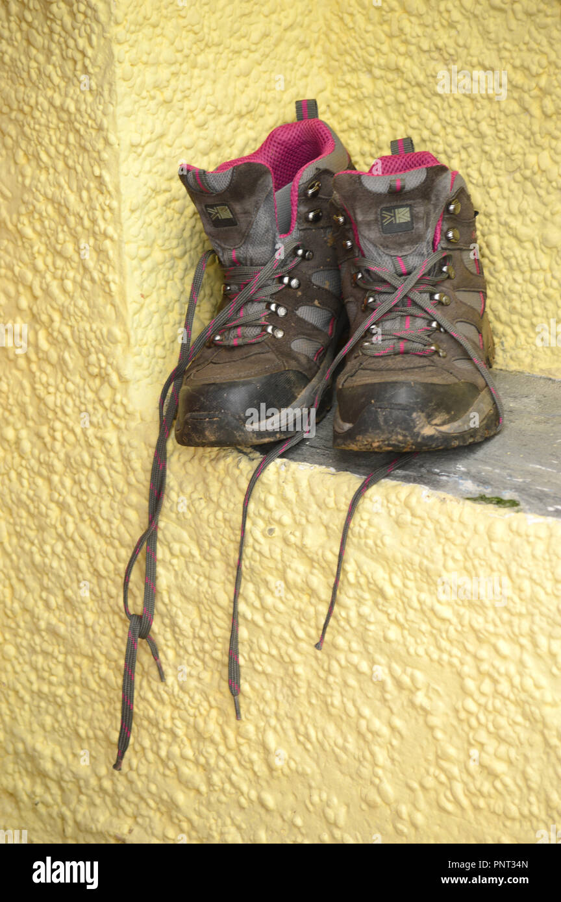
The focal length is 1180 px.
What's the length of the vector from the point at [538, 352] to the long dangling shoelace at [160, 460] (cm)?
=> 29.2 cm
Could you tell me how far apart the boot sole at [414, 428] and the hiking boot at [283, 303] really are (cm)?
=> 14.2 cm
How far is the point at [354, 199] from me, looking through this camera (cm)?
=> 75.2 cm
